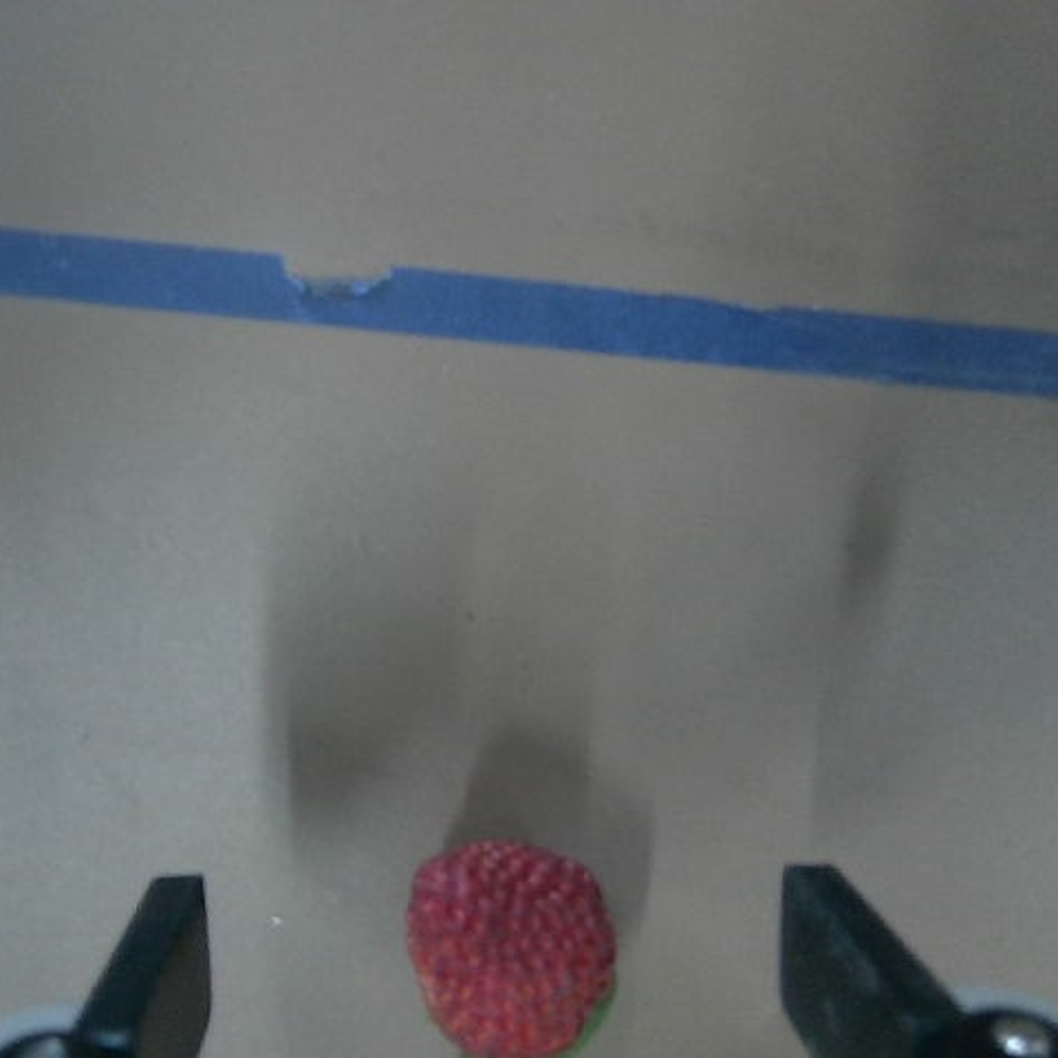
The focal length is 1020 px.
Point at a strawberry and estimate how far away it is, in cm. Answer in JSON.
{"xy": [508, 915], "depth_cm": 14.9}
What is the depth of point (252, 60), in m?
0.15
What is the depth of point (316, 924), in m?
0.17
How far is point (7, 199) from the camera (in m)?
0.15
